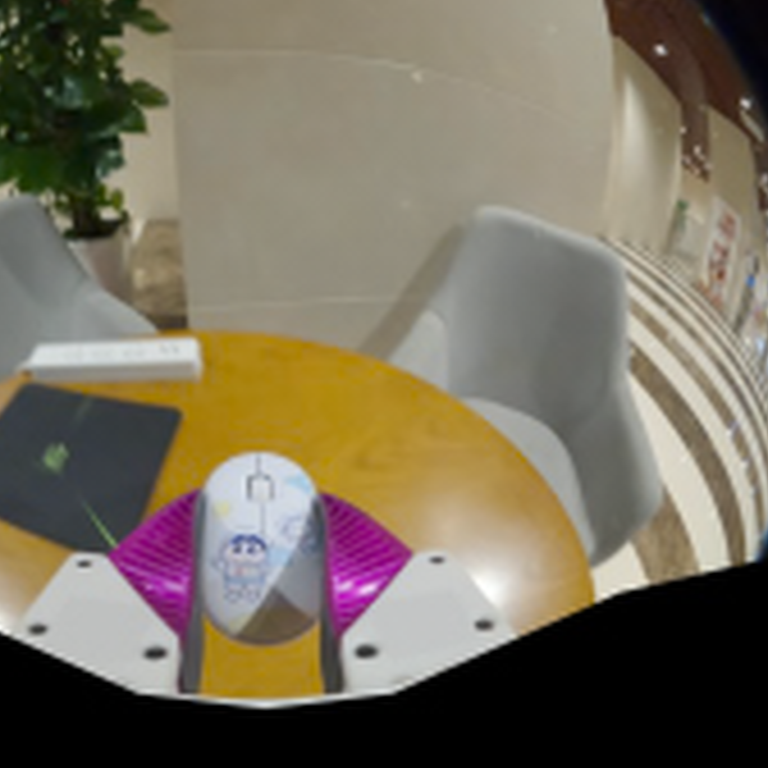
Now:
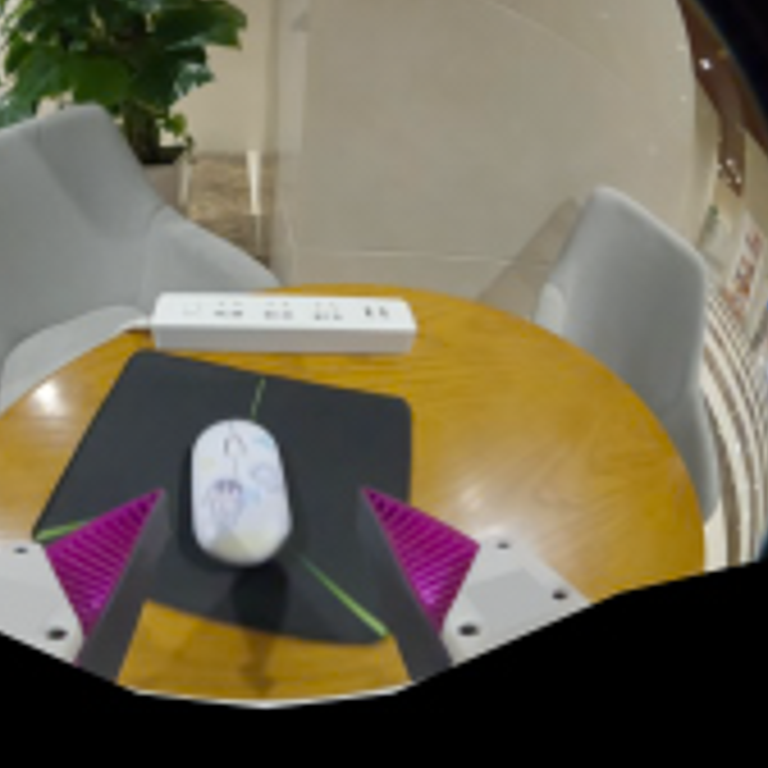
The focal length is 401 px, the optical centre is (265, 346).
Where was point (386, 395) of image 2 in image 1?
[166, 406]
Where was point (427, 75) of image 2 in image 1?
[280, 141]
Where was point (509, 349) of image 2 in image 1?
[294, 369]
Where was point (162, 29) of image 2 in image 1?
[84, 120]
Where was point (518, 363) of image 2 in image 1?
[299, 379]
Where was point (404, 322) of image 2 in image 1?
[190, 354]
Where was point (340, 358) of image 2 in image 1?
[144, 384]
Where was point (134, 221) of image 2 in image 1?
[63, 293]
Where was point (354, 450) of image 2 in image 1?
[131, 440]
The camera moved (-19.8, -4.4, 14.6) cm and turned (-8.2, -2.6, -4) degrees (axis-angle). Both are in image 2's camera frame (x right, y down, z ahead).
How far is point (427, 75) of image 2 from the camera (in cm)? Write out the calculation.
Same point in image 1: (280, 141)
Lens distortion: too large to triangulate
Estimated depth ≈ 56.6 cm
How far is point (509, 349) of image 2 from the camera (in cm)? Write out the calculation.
Same point in image 1: (294, 369)
Lens distortion: too large to triangulate
Estimated depth ≈ 36.9 cm
